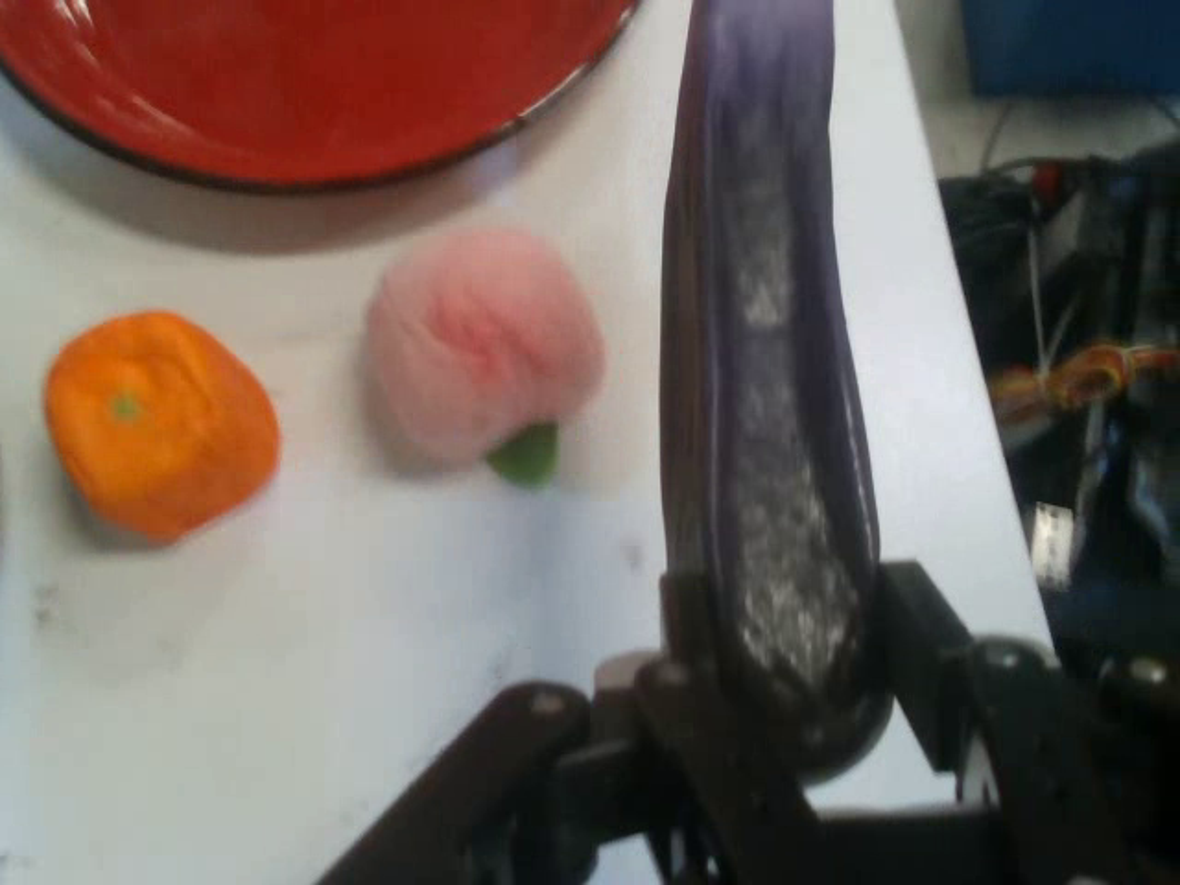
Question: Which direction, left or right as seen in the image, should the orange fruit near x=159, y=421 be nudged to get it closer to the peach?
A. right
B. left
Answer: A

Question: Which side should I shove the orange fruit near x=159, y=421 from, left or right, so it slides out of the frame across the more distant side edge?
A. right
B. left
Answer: B

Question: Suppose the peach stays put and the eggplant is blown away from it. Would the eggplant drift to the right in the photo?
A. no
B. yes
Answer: B

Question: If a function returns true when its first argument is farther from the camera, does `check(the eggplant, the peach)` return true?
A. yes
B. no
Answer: B

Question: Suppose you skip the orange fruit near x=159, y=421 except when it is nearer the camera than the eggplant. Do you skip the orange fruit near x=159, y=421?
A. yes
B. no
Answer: A

